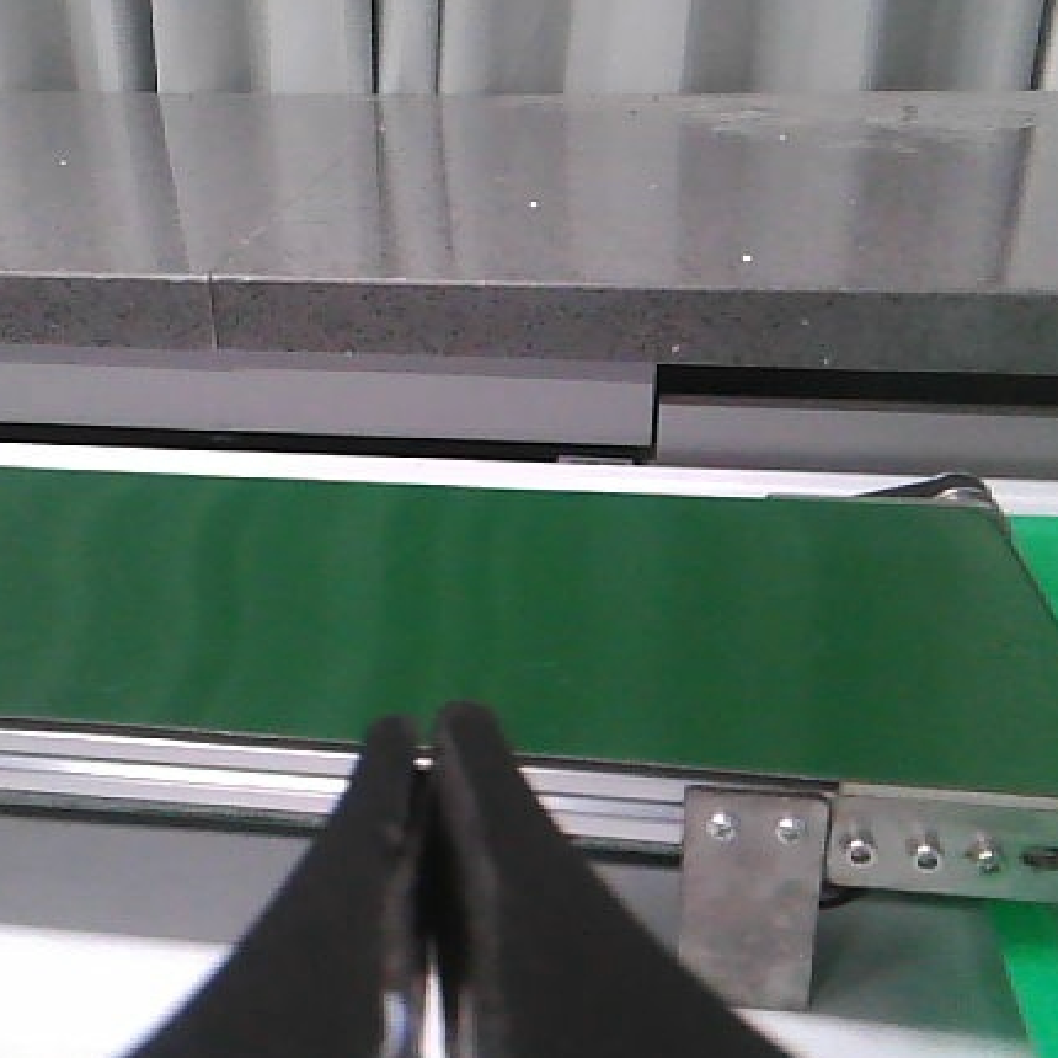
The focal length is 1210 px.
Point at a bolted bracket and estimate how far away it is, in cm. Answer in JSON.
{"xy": [751, 840], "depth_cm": 29.7}
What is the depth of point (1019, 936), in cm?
29.5
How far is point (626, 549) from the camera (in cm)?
39.6
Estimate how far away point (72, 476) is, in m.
0.456
